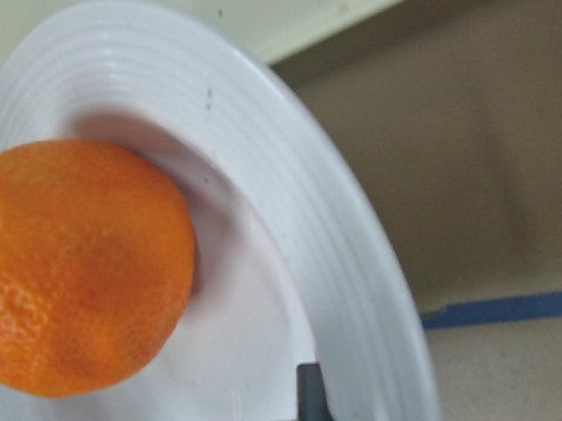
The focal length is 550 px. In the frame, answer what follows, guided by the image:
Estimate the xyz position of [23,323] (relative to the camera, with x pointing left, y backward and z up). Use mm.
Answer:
(61, -132, -27)

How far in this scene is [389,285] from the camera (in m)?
0.104

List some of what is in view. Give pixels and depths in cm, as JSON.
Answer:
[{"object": "orange", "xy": [68, 265], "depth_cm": 13.4}]

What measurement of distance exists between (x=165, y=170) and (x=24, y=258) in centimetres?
4.5

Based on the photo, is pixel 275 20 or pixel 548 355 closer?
pixel 548 355

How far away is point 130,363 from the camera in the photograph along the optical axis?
14.7 centimetres

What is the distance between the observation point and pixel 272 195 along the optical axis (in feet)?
0.380

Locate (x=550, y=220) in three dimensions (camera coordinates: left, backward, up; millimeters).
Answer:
(-97, -193, -4)

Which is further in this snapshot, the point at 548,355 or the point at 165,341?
the point at 548,355

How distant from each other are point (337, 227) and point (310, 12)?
13.9 centimetres

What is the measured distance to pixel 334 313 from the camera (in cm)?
11.5

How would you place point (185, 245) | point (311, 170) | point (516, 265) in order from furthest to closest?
point (516, 265) > point (185, 245) > point (311, 170)

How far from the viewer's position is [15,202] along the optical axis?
0.452 ft

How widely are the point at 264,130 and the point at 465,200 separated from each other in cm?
12.2

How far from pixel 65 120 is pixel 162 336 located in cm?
6.9

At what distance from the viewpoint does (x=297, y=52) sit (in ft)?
0.746

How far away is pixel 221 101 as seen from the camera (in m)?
0.117

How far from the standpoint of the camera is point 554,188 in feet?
0.622
